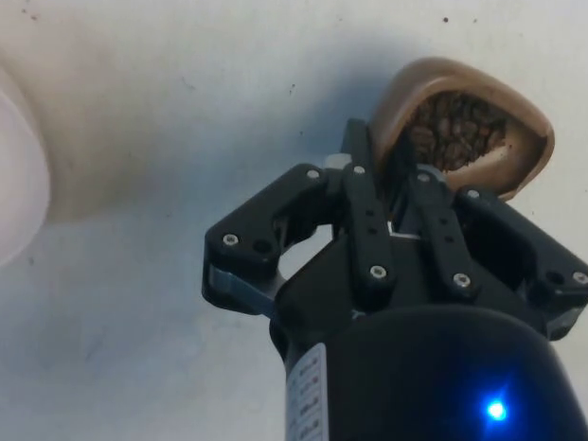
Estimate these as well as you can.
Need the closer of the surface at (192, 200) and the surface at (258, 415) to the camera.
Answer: the surface at (192, 200)
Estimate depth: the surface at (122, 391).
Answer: It's about 0.405 meters away.
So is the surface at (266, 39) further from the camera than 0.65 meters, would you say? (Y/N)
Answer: N
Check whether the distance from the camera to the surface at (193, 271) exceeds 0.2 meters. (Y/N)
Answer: Y
